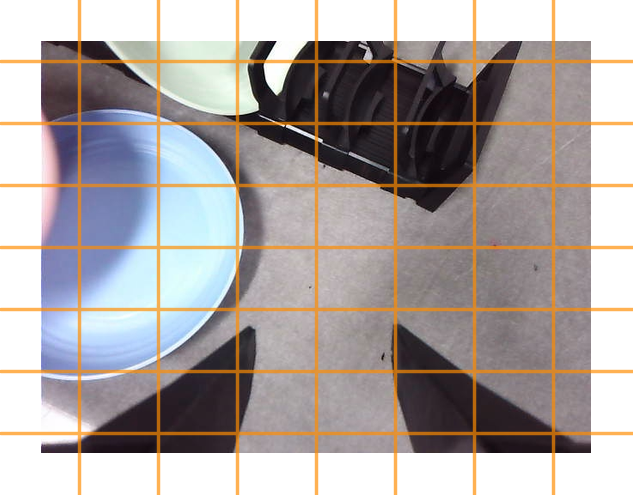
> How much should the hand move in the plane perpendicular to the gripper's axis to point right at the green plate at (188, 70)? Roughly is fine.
Left: 10 cm and up: 9 cm.
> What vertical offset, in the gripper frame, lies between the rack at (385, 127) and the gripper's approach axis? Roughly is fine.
Up: 5 cm.
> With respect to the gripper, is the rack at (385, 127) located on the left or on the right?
Right.
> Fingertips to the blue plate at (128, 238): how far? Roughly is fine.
About 23 cm.
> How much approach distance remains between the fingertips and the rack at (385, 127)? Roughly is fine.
About 25 cm.
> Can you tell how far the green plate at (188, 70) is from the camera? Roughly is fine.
About 29 cm.
